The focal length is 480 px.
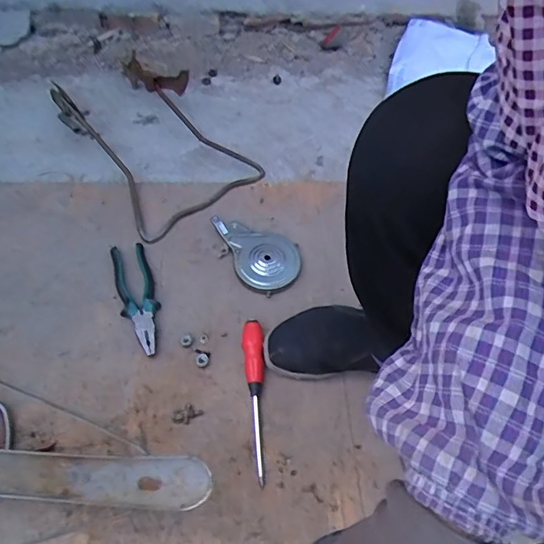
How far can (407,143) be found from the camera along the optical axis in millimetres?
408

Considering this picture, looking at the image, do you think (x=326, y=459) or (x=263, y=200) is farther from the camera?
(x=263, y=200)

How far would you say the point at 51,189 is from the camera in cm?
85.4

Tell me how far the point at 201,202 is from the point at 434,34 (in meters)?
0.715

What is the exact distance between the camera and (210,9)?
116.8 cm

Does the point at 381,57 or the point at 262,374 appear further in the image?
the point at 381,57

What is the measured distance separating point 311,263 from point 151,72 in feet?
2.135

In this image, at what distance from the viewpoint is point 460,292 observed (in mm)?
276

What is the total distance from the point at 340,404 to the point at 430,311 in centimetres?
43.3

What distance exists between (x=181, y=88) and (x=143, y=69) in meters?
0.167

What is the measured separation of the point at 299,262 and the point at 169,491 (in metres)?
0.421

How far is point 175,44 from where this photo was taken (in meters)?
1.188

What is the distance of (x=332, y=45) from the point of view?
1.183 m

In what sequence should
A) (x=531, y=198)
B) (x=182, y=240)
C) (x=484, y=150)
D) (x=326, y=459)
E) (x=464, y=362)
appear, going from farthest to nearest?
(x=182, y=240) > (x=326, y=459) > (x=484, y=150) > (x=464, y=362) > (x=531, y=198)

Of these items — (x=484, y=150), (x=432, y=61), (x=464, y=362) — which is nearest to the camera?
(x=464, y=362)

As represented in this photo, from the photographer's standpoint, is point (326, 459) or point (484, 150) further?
point (326, 459)

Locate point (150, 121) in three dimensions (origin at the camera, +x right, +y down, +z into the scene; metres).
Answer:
(-0.255, -0.316, 1.006)

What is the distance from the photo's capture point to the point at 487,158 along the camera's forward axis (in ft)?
0.921

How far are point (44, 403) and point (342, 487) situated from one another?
1.379 feet

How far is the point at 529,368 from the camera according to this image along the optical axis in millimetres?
227

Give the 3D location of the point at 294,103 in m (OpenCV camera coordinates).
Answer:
(0.050, -0.381, 1.078)

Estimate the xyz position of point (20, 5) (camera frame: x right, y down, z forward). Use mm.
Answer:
(-544, -578, 1036)

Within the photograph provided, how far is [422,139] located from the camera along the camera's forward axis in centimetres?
40.8
